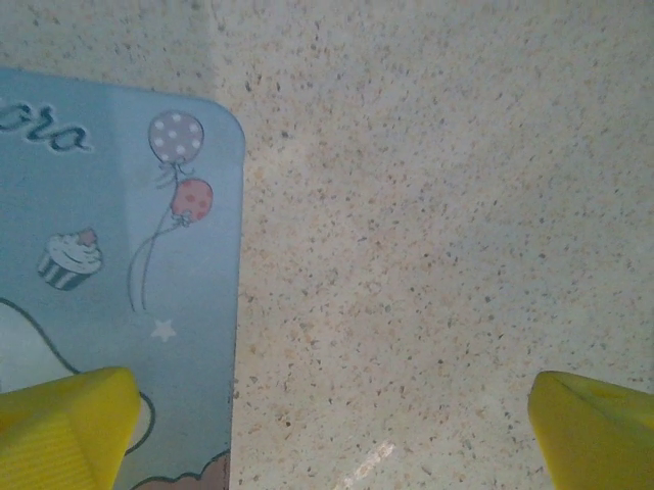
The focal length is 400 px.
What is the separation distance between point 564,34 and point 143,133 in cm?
31.6

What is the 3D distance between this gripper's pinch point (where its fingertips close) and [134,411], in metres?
0.047

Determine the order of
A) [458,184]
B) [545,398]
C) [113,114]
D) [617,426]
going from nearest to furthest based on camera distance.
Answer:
[617,426] < [545,398] < [113,114] < [458,184]

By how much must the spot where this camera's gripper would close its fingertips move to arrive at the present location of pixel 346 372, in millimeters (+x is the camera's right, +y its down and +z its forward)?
(8, 28, 100)

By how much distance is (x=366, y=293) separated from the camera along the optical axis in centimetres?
20.5

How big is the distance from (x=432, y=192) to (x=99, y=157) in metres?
0.173

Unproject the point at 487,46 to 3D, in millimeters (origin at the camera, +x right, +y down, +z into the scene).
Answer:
(109, -134, 266)

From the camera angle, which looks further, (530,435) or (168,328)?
(530,435)

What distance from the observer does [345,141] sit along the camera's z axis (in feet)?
0.721

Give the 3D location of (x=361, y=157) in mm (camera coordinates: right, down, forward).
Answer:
(19, -48, 220)

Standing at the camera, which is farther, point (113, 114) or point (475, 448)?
point (475, 448)

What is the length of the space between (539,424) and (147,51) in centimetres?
22.4

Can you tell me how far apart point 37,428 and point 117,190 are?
0.206ft

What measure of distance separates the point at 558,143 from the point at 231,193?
244 millimetres

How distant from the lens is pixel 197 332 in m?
0.108

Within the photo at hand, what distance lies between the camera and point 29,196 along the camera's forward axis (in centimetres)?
10.1

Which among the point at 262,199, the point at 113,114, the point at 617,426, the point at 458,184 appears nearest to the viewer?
the point at 617,426

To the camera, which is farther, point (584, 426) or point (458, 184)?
point (458, 184)

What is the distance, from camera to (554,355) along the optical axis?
22.9cm

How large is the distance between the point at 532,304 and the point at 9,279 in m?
0.243

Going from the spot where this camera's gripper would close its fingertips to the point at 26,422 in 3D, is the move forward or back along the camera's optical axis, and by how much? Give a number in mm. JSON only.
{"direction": "back", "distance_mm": 27}

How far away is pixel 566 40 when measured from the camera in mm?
291

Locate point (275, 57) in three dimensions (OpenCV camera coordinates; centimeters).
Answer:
(-2.8, -10.3, 21.8)

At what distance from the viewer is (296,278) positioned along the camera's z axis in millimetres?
196

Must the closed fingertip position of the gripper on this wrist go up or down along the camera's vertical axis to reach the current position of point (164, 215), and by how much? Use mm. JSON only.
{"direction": "up", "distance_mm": 42}

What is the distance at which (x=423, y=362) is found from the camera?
0.206m

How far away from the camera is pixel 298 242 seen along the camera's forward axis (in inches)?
7.87
